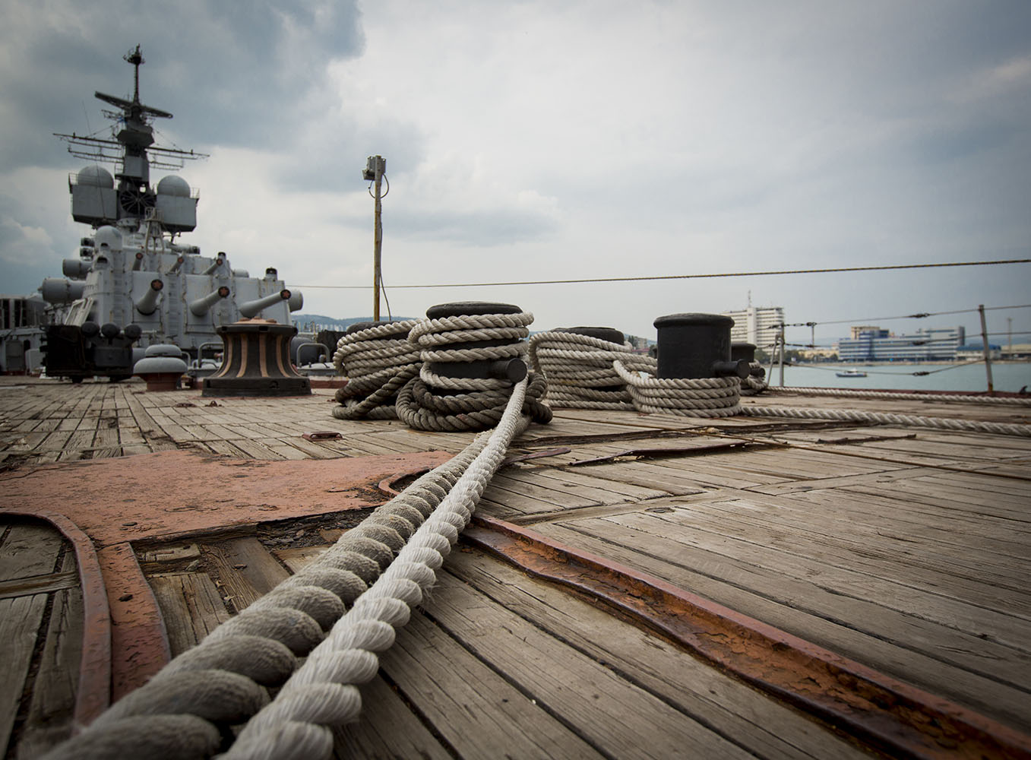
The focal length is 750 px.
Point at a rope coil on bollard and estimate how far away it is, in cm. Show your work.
Location: (468, 392)
Opposite edges: (398, 413), (532, 320)
Apparent size = sqrt((532 - 398)^2 + (413 - 320)^2) = 163 px
True size ≈ 103.9 cm
Distance = focal length * true size / apparent size = 750 * 103.9 / 163 = 478.1 cm
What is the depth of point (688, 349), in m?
5.79
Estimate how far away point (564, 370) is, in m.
6.60
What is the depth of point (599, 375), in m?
6.39
